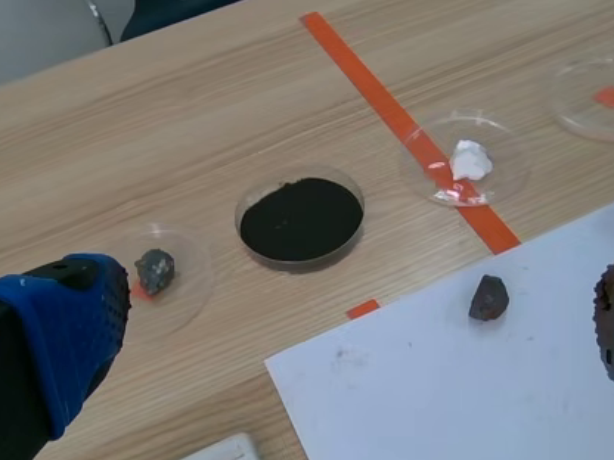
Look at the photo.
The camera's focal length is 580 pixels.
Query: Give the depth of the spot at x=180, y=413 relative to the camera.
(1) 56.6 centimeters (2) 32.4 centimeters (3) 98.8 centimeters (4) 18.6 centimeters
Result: 2
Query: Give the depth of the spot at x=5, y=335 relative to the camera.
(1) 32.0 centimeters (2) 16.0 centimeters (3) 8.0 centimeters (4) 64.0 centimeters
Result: 3
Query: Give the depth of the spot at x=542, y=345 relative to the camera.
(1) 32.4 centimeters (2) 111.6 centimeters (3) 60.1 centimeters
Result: 1
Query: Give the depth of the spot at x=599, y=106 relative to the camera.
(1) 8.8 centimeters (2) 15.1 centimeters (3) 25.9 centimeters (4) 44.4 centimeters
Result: 4
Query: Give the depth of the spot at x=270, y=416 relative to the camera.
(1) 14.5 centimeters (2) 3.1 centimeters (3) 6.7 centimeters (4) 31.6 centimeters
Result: 4
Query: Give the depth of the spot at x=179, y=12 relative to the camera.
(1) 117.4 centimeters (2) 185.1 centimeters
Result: 1
